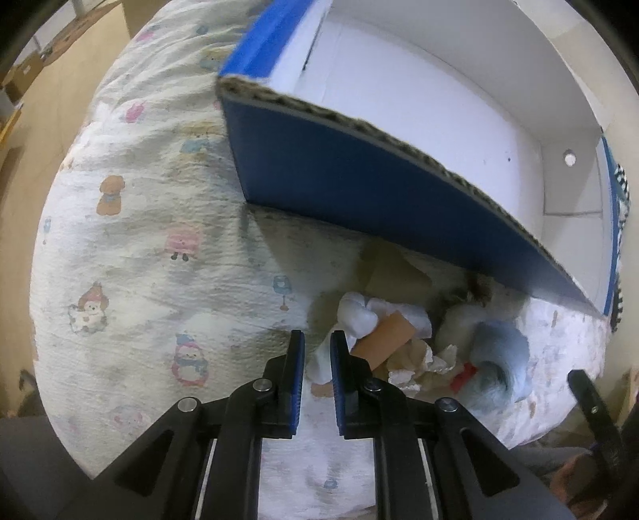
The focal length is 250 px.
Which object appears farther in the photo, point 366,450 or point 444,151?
point 444,151

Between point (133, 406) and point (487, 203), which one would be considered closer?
point (487, 203)

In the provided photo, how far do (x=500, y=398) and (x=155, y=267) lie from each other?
0.674 feet

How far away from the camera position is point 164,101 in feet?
0.380

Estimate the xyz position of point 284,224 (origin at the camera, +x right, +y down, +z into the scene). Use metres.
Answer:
(-0.018, -0.027, 0.137)

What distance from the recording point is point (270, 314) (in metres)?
0.130

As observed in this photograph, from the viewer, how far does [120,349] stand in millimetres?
101

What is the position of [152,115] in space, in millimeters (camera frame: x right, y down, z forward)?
(-111, -106, 113)

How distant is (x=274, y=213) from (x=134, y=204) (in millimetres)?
86

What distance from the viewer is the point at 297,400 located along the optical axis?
2.87 inches

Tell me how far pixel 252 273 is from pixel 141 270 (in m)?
0.065

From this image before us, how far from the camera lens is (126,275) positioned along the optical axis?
4.24 inches

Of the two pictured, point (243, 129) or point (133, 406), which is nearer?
point (243, 129)

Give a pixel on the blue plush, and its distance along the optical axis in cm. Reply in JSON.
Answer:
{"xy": [499, 352], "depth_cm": 10.7}

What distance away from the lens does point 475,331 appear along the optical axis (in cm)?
12.9

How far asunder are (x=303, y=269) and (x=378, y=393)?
0.271ft

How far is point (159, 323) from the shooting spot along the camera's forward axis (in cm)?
11.2

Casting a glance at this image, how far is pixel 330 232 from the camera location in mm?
145
